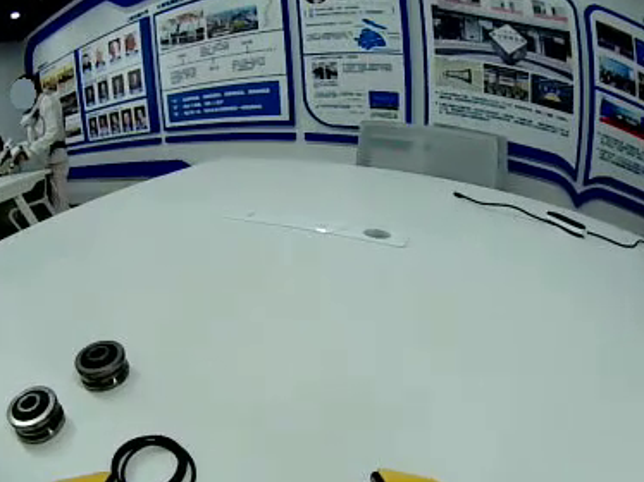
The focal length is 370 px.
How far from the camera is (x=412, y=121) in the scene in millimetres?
2052

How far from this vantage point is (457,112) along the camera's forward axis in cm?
192.9

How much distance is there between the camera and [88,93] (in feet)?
9.135

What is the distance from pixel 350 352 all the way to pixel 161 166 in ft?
9.791

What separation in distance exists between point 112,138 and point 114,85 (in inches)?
20.57

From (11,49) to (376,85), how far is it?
13.897 feet

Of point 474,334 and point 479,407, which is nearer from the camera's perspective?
point 479,407

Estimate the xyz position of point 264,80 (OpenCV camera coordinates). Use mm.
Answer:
(-331, -1090, 2261)

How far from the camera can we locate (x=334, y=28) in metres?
1.976

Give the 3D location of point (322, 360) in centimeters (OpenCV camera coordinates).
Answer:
(0.2, 8.9, 26.5)

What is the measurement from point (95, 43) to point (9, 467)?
3644mm

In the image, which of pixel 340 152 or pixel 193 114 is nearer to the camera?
pixel 340 152

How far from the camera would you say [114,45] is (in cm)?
250.5

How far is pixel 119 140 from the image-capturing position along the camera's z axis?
2867mm

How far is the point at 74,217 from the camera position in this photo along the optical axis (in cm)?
64.3

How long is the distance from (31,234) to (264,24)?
2.108 meters

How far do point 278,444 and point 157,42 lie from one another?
9.952ft

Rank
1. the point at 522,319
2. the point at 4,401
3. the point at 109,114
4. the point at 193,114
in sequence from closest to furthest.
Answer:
the point at 4,401, the point at 522,319, the point at 193,114, the point at 109,114

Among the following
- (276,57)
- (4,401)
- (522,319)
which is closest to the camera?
(4,401)

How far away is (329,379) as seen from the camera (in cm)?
24.5

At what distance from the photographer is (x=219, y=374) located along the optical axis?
242 millimetres

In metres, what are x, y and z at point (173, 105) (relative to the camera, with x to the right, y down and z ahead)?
(-1.096, -1.108, 2.562)
